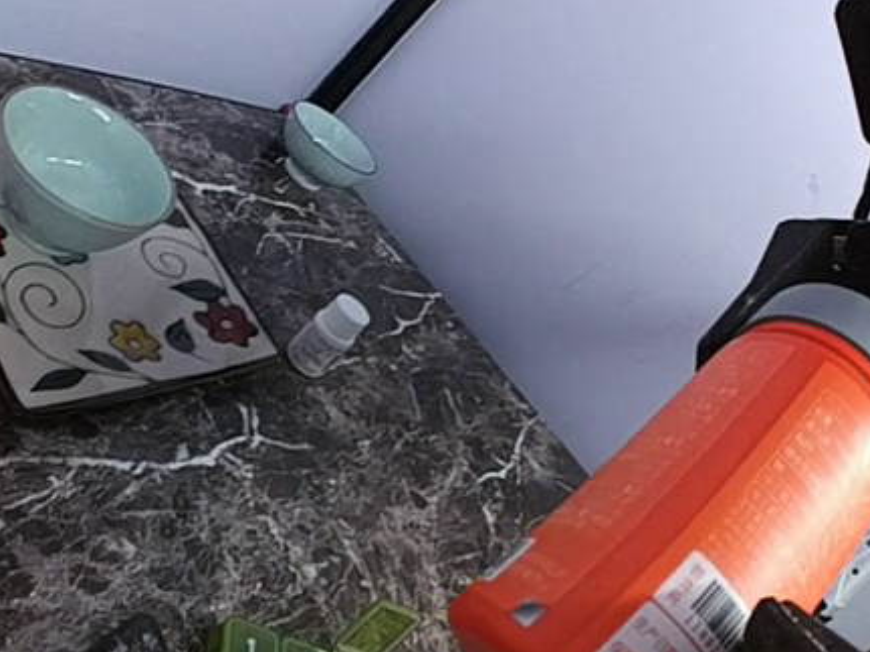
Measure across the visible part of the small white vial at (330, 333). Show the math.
Real span: about 6.6 cm
Edges: (297, 370), (359, 303)
Apparent span = sqrt((359 - 297)^2 + (370 - 303)^2) = 91 px
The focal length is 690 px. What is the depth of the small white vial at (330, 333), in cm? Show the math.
Distance = focal length * real span / apparent span = 690 * 6.6 / 91 = 50.0 cm
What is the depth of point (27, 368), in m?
0.294
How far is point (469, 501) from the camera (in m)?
0.527
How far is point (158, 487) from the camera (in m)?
0.324
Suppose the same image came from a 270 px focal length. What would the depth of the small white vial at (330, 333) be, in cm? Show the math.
Distance = focal length * real span / apparent span = 270 * 6.6 / 91 = 19.6 cm
